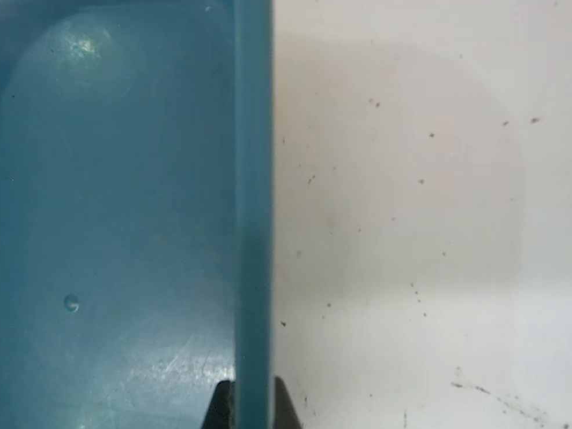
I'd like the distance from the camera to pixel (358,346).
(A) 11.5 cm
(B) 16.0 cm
B

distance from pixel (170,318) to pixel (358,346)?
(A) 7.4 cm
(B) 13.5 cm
A

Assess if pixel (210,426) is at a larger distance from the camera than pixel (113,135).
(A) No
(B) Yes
A

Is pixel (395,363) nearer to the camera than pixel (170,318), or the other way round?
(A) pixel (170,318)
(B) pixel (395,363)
A

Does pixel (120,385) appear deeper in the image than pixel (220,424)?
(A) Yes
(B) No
A

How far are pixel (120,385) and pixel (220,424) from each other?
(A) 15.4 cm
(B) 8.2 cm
B

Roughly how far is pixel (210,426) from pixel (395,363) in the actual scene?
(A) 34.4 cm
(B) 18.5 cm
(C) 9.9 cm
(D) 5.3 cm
C

